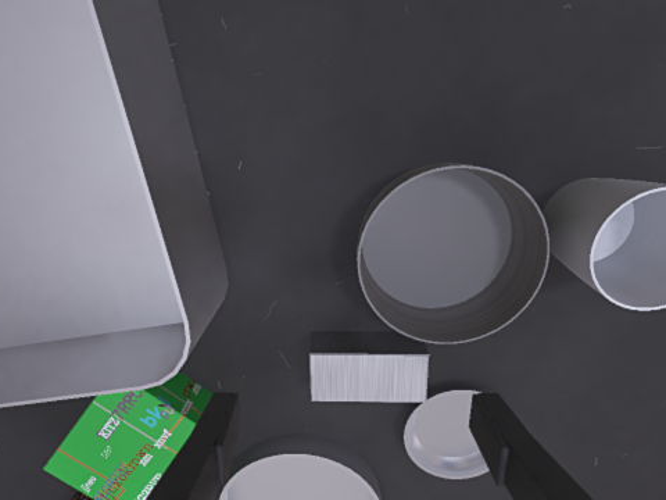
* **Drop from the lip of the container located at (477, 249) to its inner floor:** 36 mm
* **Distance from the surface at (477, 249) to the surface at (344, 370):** 107 mm
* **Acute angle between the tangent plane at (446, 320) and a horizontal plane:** 83 degrees
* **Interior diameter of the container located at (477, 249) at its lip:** 93 mm
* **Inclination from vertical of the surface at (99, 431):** 90 degrees
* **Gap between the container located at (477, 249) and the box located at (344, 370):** 15 mm
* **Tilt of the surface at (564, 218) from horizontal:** 85 degrees
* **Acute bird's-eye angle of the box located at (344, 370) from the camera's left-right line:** 1 degree
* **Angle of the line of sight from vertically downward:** 18 degrees
